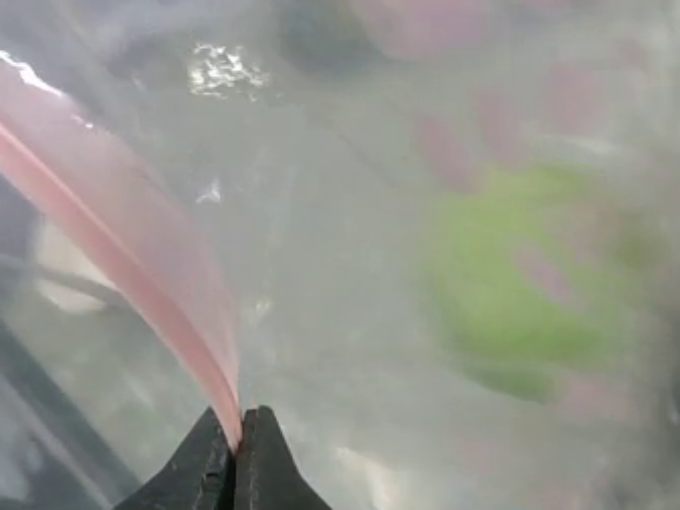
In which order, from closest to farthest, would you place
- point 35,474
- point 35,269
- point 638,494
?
point 638,494
point 35,474
point 35,269

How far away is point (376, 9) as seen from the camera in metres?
0.584

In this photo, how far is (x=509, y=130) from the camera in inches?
20.16

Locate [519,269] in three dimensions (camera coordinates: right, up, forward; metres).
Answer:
(0.106, -0.009, 0.483)

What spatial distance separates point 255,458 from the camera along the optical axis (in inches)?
4.28

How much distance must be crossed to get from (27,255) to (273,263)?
0.938 ft

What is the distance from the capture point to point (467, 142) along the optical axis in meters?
0.524

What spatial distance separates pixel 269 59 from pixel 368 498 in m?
0.335

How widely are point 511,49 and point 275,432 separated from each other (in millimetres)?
449

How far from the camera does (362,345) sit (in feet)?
1.706

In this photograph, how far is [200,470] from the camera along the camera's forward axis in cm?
10.3

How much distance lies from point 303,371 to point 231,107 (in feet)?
0.720

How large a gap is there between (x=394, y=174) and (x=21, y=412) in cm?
38.6

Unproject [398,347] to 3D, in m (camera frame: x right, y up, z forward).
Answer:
(0.037, -0.059, 0.508)

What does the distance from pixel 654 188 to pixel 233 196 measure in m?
0.292

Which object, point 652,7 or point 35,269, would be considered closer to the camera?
point 652,7

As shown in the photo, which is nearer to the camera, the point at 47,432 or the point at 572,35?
the point at 572,35

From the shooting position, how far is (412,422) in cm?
48.9

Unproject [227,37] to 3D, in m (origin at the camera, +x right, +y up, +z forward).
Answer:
(-0.091, 0.172, 0.639)

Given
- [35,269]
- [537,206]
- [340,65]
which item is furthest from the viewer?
[35,269]

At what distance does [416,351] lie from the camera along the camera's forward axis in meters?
0.501

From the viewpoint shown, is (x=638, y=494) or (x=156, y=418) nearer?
(x=638, y=494)

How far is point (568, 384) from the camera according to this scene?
0.449 meters
